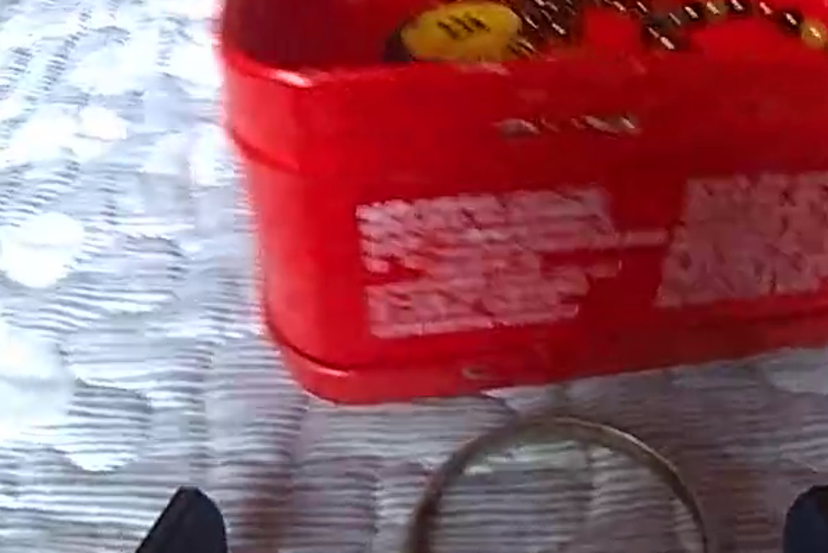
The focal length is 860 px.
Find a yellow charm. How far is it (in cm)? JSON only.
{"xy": [468, 29], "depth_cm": 19.7}
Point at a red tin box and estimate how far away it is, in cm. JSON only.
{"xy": [642, 194], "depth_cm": 11.3}
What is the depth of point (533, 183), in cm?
10.8
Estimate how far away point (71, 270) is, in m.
0.159
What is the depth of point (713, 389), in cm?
15.1
